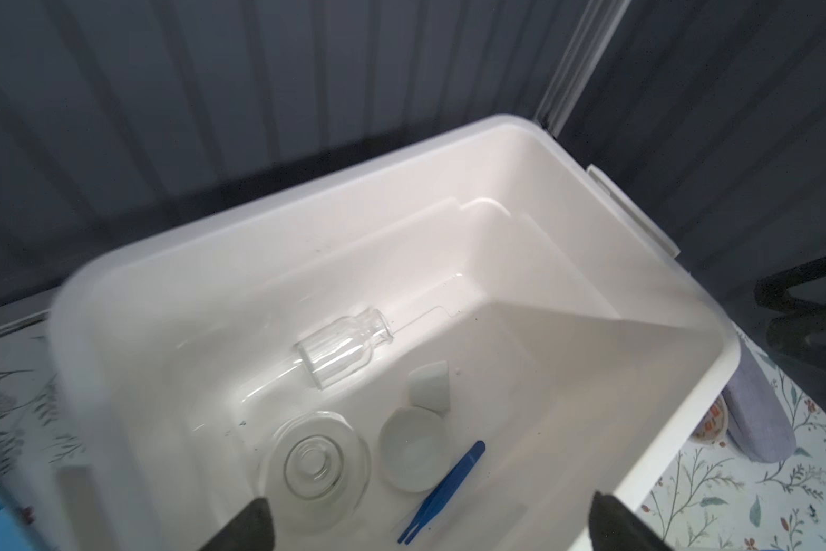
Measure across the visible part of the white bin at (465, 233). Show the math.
True span ≈ 34.4 cm
Opposite edges: (74, 416), (738, 350)
Apparent span = √((738 - 74)² + (416 - 350)²) = 667 px
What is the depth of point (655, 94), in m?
0.507
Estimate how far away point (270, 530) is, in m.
0.093
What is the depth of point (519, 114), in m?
0.601
